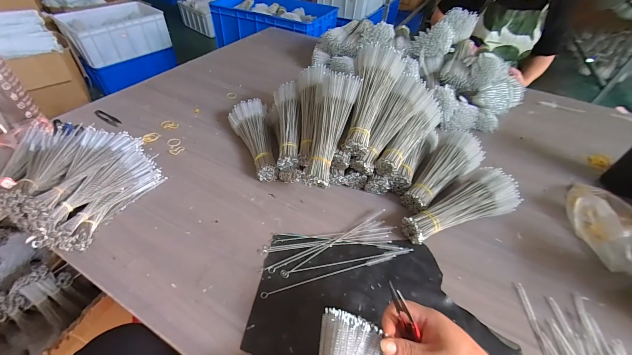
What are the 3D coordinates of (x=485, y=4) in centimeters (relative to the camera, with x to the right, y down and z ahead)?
(61.9, -63.0, 101.0)

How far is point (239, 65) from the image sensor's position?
1067 mm

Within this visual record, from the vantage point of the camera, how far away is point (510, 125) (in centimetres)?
84.3

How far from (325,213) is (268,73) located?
2.223 feet

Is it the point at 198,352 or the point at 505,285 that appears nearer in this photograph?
the point at 198,352

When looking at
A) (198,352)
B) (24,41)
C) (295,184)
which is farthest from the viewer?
(24,41)

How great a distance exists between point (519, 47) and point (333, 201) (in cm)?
102.5

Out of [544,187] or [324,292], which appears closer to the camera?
[324,292]

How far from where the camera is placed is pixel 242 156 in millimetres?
670

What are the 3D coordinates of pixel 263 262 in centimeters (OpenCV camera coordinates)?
(-9.1, 14.8, 47.8)

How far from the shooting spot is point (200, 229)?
1.729 ft

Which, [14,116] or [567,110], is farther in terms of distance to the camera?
[567,110]

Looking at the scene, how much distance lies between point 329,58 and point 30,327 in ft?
3.69

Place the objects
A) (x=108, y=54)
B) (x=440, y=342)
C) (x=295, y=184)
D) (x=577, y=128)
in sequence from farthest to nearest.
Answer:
(x=108, y=54)
(x=577, y=128)
(x=295, y=184)
(x=440, y=342)

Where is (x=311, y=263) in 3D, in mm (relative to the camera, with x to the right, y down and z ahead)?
(-8, 148, 479)

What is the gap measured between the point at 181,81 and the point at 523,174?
104.9 centimetres

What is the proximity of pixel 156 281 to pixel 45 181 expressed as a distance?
289mm

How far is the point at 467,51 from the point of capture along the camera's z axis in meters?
0.82

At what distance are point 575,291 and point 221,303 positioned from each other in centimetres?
58.3

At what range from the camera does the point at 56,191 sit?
47.7cm

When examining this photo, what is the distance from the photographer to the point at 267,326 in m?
0.41

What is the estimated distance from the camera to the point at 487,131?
2.577ft

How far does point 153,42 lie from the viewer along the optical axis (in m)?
2.09
